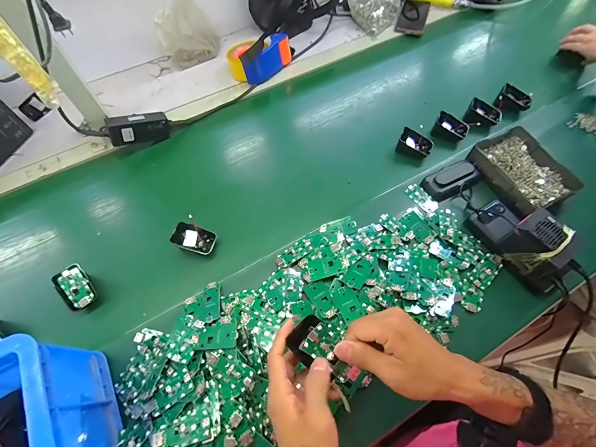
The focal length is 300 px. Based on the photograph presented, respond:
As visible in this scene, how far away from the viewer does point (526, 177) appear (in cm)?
55.1

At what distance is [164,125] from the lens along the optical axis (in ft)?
2.08

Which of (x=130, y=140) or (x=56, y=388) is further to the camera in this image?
(x=130, y=140)

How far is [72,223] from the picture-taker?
1.841ft

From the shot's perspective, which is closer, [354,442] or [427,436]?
[354,442]

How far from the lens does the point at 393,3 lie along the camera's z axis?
0.82 meters

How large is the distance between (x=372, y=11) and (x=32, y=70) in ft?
2.85

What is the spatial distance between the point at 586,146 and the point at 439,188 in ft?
1.26

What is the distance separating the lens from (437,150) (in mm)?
620

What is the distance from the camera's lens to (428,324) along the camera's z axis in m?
0.44

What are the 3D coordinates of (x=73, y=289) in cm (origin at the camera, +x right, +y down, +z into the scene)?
(-35.4, 10.4, 46.7)

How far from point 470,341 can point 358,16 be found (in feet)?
2.86

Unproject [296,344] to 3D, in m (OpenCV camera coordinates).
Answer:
(-0.001, 0.129, 0.316)

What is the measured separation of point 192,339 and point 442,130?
60.1 cm

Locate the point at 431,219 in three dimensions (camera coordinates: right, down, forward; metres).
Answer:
(0.236, -0.008, 0.523)

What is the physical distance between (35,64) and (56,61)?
0.42m

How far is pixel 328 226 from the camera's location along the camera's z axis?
517mm

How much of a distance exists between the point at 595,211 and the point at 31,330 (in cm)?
109.0

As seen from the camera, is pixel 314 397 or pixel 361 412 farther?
pixel 361 412

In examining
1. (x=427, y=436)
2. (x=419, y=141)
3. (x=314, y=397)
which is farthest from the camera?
(x=419, y=141)

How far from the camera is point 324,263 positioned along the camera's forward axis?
47.4cm

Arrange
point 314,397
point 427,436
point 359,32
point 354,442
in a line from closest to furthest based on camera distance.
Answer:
point 314,397, point 354,442, point 427,436, point 359,32

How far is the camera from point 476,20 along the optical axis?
92.7cm
